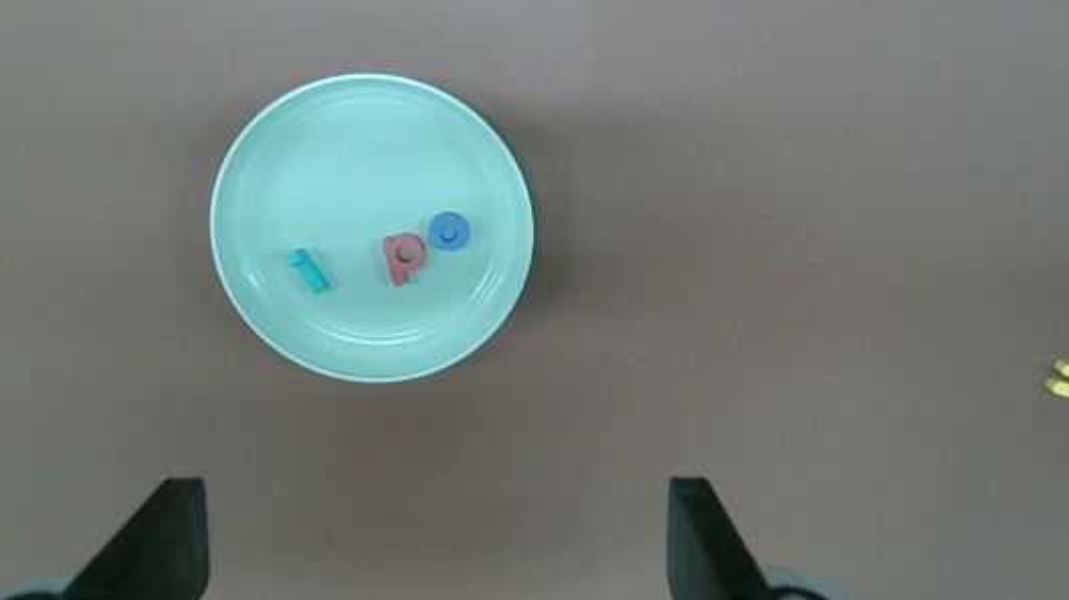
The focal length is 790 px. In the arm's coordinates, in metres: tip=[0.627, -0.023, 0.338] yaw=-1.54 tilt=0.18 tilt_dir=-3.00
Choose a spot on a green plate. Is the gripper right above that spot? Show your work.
Green plate: pixel (350, 160)
Where the gripper would land: (460, 155)
Error right in the picture ≈ -0.069 m
Error up in the picture ≈ -0.002 m
Picture right, in the arm's axes = (cos(yaw), sin(yaw)) = (cos(-1.54), sin(-1.54)) = (0.031, -1.000)
Picture up, in the arm's axes = (-sin(yaw), cos(yaw)) = (1.000, 0.031)
Move = error right × picture right + error up × picture up = -0.069 × (0.031, -1.000) + (-0.002) × (1.000, 0.031) = (-0.004, 0.069) m
Target = tip + move = (0.627, -0.023) + (-0.004, 0.069) = (0.623, 0.046) m
Distance to move = √((-0.004)² + 0.069²) = 0.069 m
Lined up (within 0.02 m)? 0.069 ≥ 0.02, so no
